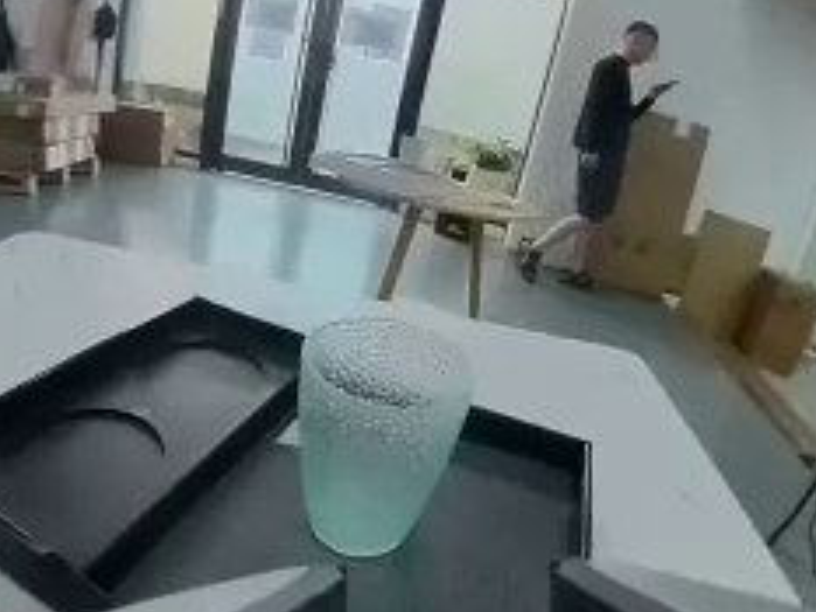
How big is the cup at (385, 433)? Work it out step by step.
True size ≈ 11.1 cm
Endpoints: (385, 319), (385, 550)
Apparent size = 550 - 319 = 231 px
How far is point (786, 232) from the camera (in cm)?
370.6
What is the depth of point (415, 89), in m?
3.739
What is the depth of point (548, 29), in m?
3.571
